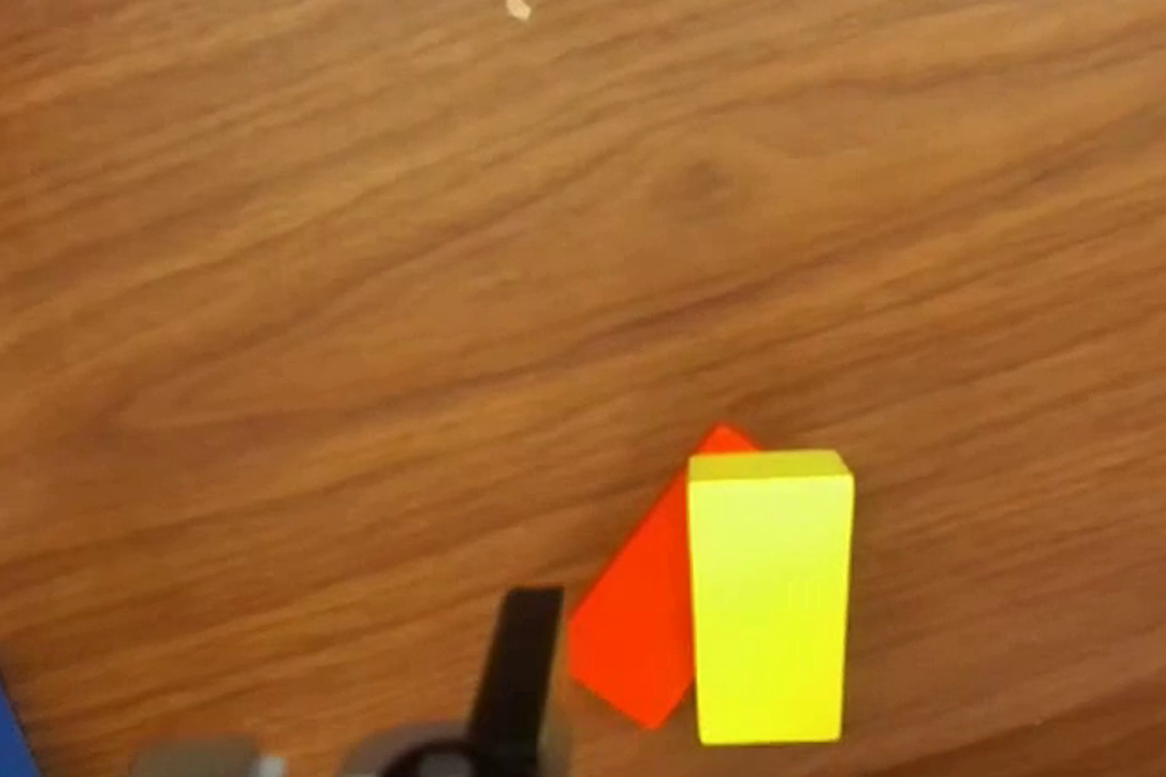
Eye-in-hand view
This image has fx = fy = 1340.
In three-dimensional space, how far apart are the yellow block at (770, 610) and the table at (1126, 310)? Give it in millimeters. Roughly is fine. Answer: ~101 mm
Tell me the distance from the viewpoint to the table. Give it in millimeters. Roughly is fine. Answer: ~281 mm
Camera distance of the yellow block? Give it in millimeters. Roughly is fine. Answer: ~252 mm
How wide do my fingers need to spread to hold the yellow block? Give it in millimeters. Roughly is fine. Answer: ~29 mm
